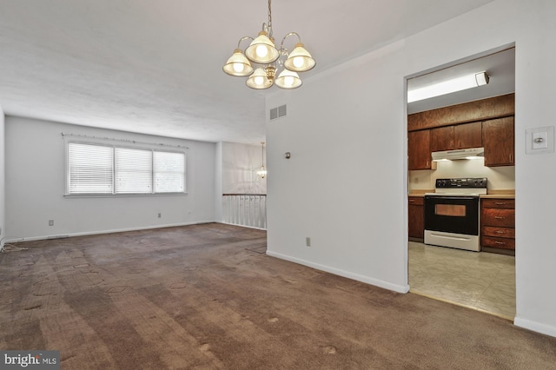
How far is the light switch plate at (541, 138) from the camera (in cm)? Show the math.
Opposite edges: (525, 139), (554, 139)
True span ≈ 21.5 cm
Span in the image = 554 - 525 = 29 px
Focal length ≈ 270 px
Depth = focal length * true span / span in the image = 270 * 21.5 / 29 = 200.2 cm
